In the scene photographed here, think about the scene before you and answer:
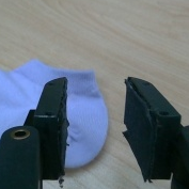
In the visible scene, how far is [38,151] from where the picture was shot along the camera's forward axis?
64 millimetres

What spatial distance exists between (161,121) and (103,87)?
109 millimetres

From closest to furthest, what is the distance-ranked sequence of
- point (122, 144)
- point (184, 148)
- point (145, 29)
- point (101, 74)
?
point (184, 148) → point (122, 144) → point (101, 74) → point (145, 29)

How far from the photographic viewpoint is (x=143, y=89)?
0.09m

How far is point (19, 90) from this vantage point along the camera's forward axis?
17.3cm

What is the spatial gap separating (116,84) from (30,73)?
70 mm

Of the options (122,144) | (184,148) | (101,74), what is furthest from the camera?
(101,74)

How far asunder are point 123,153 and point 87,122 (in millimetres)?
30

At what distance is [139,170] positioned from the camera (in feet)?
0.47

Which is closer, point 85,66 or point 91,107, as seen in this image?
point 91,107

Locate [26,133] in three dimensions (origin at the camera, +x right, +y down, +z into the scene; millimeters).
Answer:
(-21, 12, 70)

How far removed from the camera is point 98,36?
0.21 m

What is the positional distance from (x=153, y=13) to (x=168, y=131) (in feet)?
0.62

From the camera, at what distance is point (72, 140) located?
14.4 cm

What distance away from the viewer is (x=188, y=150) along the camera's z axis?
64 mm

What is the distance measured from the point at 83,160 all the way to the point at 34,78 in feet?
0.25

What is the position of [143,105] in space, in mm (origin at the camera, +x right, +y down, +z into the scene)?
(17, 4, 83)

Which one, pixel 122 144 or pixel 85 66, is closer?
pixel 122 144

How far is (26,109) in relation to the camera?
6.43 inches

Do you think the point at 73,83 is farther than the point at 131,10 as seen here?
No

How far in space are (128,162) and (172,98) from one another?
0.06m

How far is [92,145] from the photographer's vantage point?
148 mm

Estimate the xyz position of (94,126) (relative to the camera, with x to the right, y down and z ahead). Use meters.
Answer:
(0.000, 0.021, 0.155)
